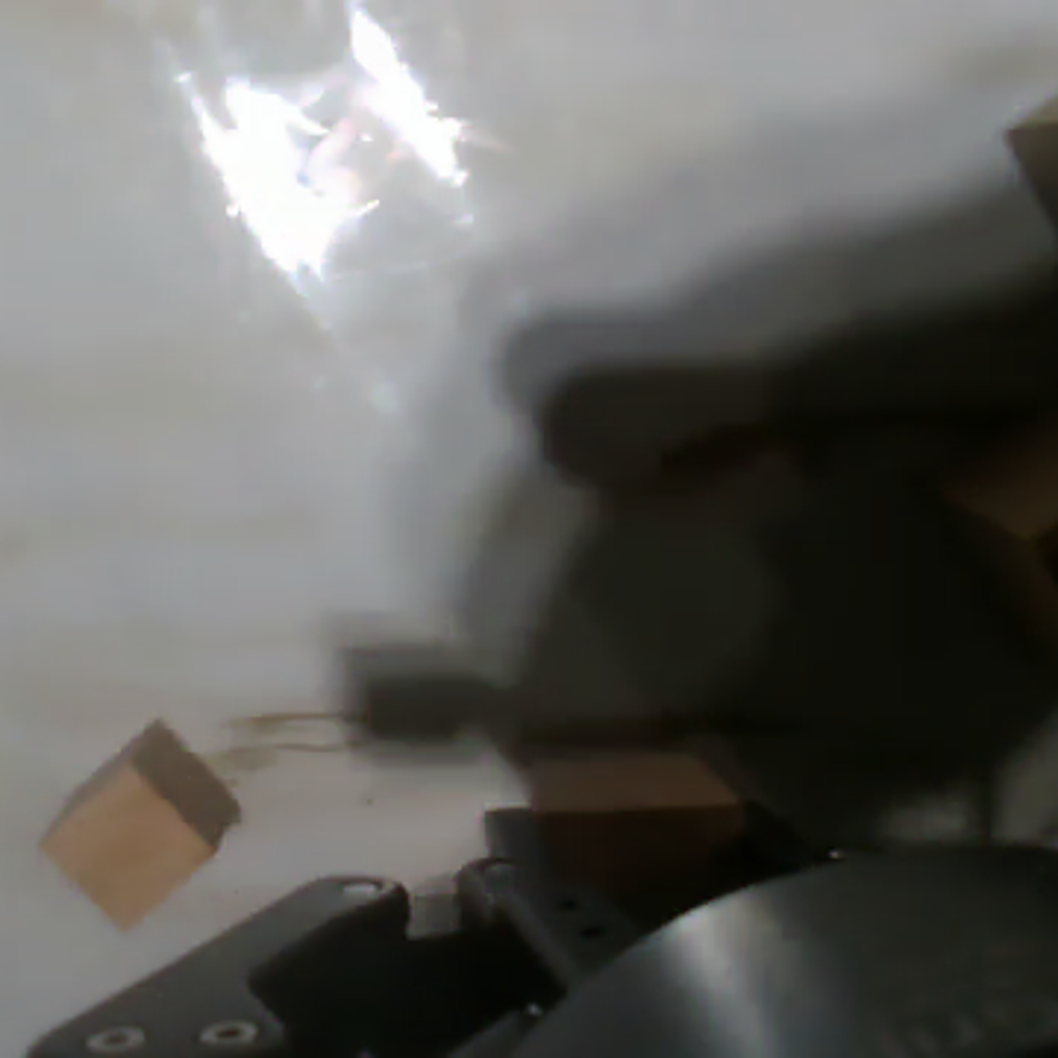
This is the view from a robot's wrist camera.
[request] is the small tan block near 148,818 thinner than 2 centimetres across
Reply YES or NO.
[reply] NO.
